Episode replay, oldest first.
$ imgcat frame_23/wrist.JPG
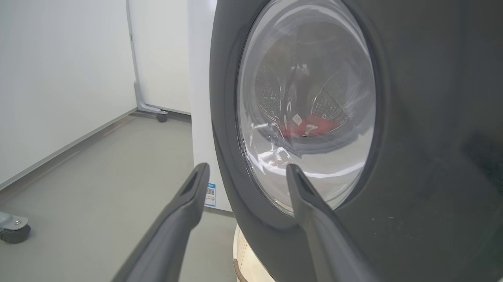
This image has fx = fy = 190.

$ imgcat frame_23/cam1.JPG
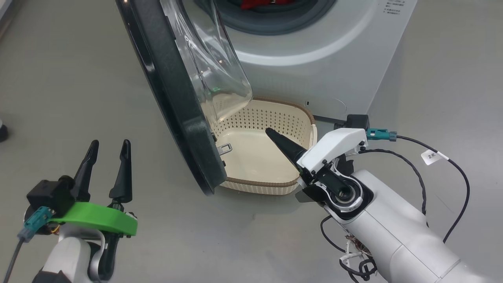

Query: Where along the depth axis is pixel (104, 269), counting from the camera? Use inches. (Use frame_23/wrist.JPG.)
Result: 17.7 inches
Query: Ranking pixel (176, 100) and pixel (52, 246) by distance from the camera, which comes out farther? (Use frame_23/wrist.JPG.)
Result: Pixel (176, 100)
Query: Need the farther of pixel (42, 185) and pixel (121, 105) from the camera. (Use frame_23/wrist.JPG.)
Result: Pixel (121, 105)
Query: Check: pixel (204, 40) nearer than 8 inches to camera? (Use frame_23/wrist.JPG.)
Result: Nope
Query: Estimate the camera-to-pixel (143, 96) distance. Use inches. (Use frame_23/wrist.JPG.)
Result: 44.1 inches
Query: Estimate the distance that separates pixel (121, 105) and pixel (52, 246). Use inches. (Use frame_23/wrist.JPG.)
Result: 29.2 inches
